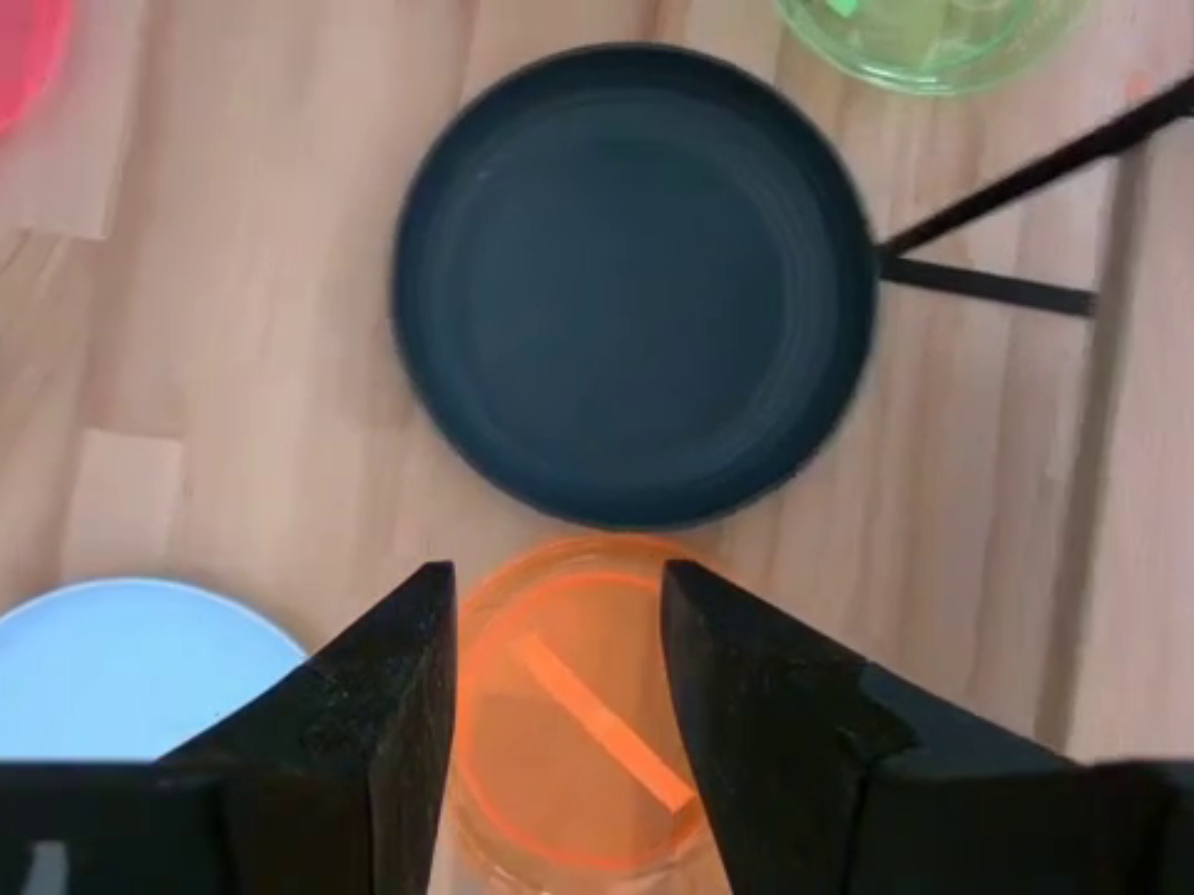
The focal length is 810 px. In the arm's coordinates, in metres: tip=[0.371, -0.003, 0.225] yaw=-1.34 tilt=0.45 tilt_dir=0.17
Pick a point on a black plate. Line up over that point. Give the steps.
Black plate: pixel (638, 264)
Going straight down, the gripper lands at: (500, 545)
Error right in the image ≈ 0.058 m
Error up in the image ≈ 0.118 m
Image right, in the arm's axes = (cos(yaw), sin(yaw)) = (cos(-1.34), sin(-1.34)) = (0.229, -0.973)
Image up, in the arm's axes = (-sin(yaw), cos(yaw)) = (0.973, 0.229)
Move = error right × image right + error up × image up = 0.058 × (0.229, -0.973) + 0.118 × (0.973, 0.229) = (0.128, -0.029) m
New position = tip + move = (0.371, -0.003) + (0.128, -0.029) = (0.499, -0.032) m
Length of the move = √(0.128² + (-0.029)²) = 0.131 m
Lined up to begin with (within 0.02 m)? 0.131 ≥ 0.02, so no
